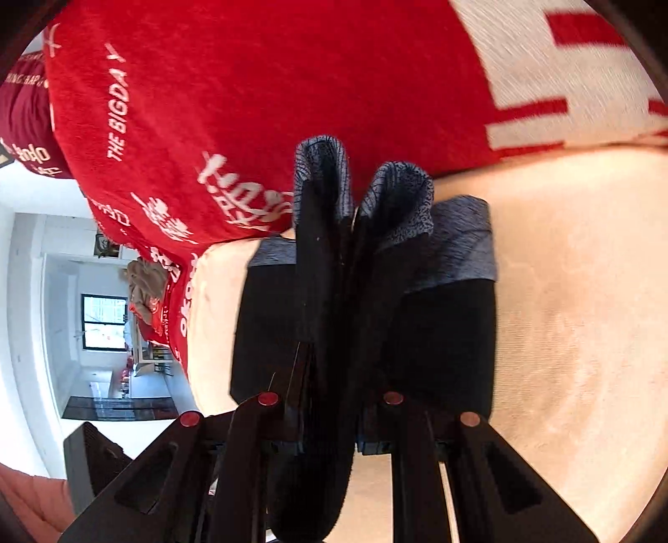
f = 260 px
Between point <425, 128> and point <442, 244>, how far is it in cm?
7.3 cm
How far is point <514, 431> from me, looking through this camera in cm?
11.9 cm
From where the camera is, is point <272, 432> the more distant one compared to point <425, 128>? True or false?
false
